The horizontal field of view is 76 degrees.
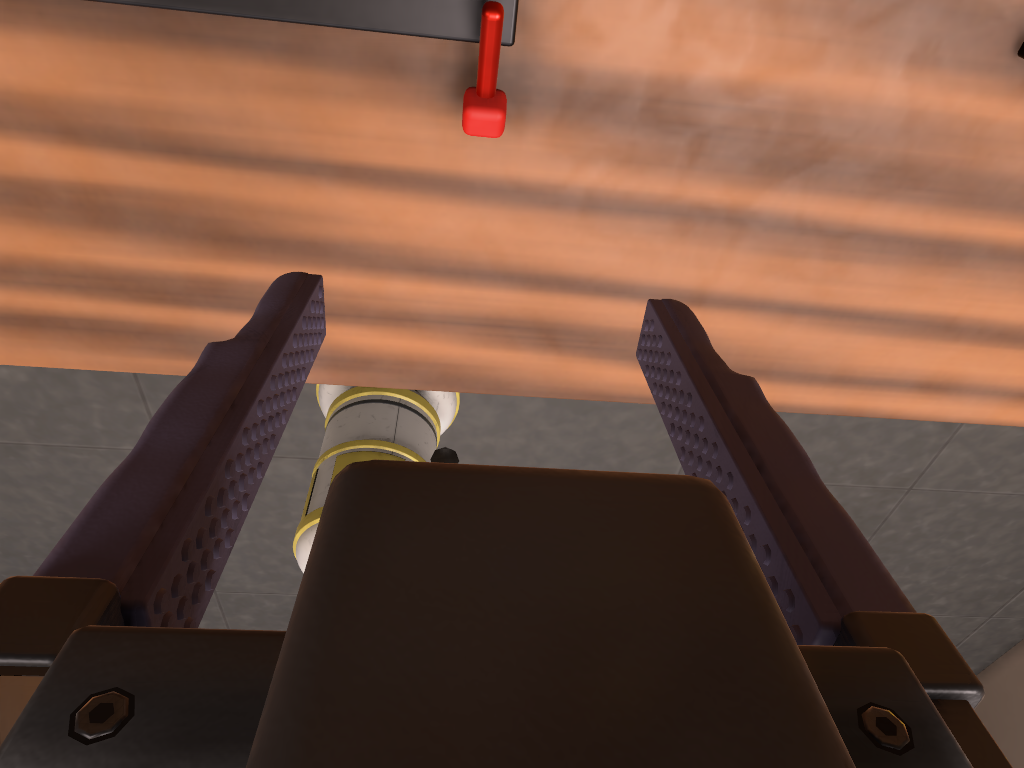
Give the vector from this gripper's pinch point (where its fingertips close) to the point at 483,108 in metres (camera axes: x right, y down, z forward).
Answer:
(-0.005, -0.094, 0.097)

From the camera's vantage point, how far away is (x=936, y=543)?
71.10 inches

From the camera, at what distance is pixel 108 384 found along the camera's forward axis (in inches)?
52.93

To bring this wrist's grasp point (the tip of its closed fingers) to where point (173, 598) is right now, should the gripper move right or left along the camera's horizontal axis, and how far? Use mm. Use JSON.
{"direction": "left", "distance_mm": 36}

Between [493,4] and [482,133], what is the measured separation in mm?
52

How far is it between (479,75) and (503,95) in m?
0.02

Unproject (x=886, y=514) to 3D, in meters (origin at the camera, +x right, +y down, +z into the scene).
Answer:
(0.980, 0.341, 1.710)

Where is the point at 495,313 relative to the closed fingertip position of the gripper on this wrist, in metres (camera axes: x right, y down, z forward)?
(-0.003, -0.022, 0.200)

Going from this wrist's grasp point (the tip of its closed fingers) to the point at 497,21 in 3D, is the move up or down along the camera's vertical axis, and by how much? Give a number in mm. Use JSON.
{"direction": "up", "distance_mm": 111}

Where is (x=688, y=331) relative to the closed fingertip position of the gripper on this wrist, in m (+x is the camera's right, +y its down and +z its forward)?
(0.047, 0.005, -0.017)

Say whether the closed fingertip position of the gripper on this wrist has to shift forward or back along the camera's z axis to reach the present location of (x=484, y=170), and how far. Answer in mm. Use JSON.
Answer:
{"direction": "forward", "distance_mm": 144}

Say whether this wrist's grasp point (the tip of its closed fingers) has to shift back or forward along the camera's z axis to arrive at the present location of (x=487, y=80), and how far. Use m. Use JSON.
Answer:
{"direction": "forward", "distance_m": 0.090}

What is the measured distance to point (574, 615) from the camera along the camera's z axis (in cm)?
3.9

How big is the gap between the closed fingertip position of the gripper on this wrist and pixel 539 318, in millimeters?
205

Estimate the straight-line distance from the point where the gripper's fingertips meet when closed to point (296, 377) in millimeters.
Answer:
52

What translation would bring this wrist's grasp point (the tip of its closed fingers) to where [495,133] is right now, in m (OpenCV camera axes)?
(0.000, -0.088, 0.106)

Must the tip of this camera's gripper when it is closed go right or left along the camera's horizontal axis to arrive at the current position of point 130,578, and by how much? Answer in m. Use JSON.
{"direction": "left", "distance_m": 0.039}

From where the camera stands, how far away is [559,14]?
26.8cm

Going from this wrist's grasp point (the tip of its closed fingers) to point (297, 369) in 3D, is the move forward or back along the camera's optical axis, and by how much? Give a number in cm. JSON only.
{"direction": "back", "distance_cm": 2.8}
